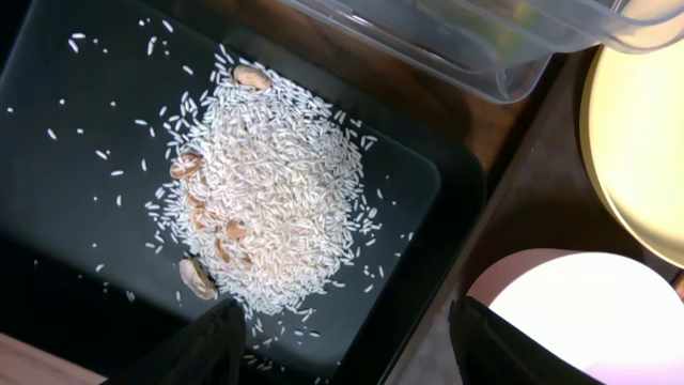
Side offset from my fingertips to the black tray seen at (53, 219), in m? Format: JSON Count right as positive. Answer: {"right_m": -0.170}
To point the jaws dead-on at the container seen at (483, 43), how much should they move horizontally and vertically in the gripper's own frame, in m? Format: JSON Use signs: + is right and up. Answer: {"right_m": 0.072, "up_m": 0.063}
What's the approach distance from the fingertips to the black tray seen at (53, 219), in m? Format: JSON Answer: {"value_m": 0.103}
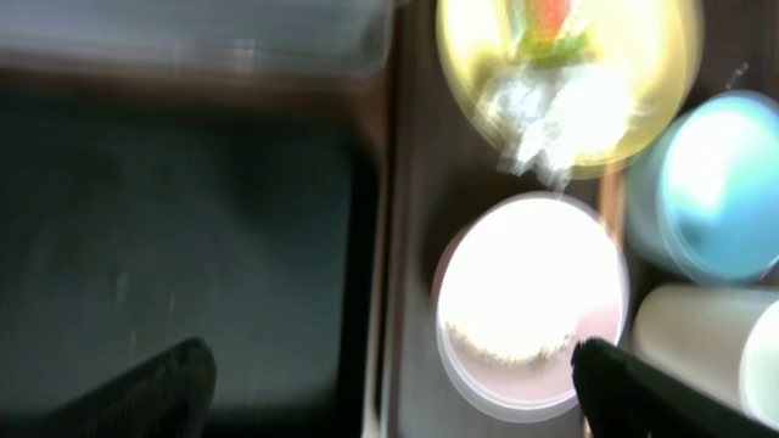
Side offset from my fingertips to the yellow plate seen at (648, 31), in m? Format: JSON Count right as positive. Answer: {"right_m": 0.184}
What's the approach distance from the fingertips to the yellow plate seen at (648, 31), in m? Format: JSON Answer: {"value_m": 0.243}
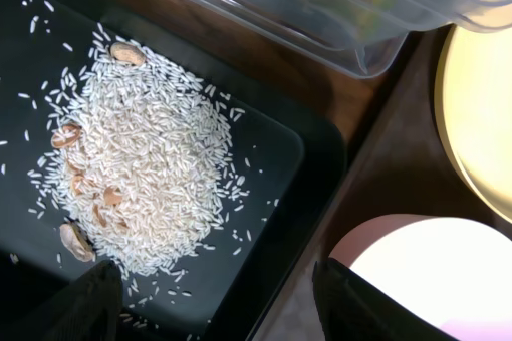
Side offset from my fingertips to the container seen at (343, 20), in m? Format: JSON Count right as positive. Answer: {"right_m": 0.072}
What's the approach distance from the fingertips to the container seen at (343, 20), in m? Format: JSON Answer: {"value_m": 0.125}
